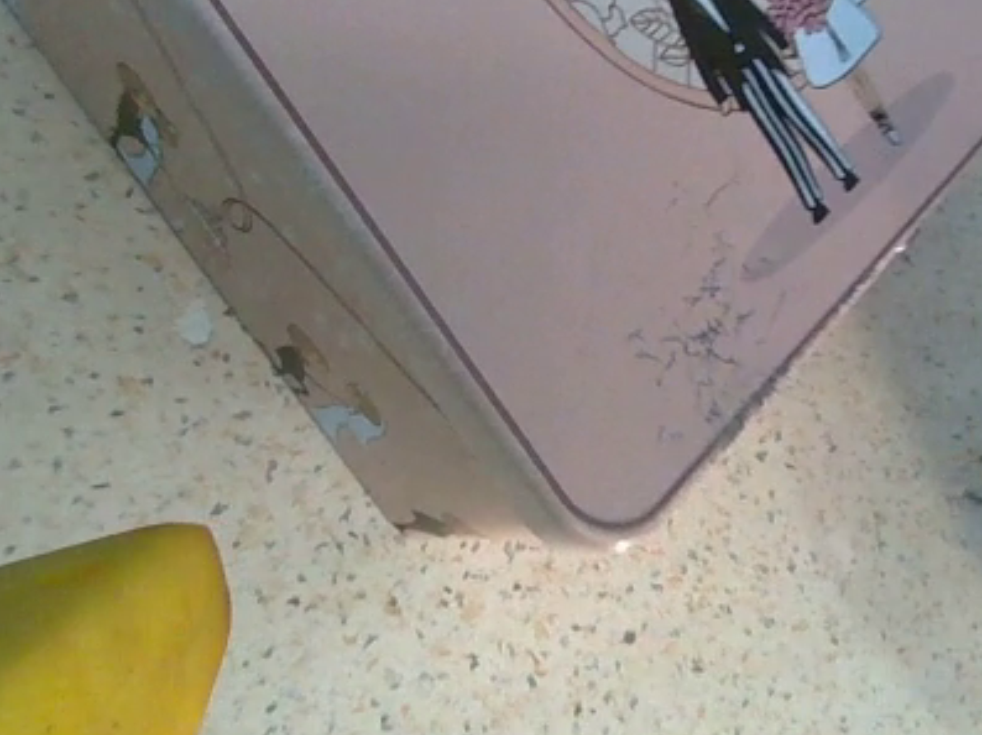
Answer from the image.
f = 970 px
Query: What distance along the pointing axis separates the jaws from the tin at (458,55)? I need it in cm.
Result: 10.3cm
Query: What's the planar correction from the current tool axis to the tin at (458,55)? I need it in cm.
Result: left by 3.4cm, then up by 2.0cm
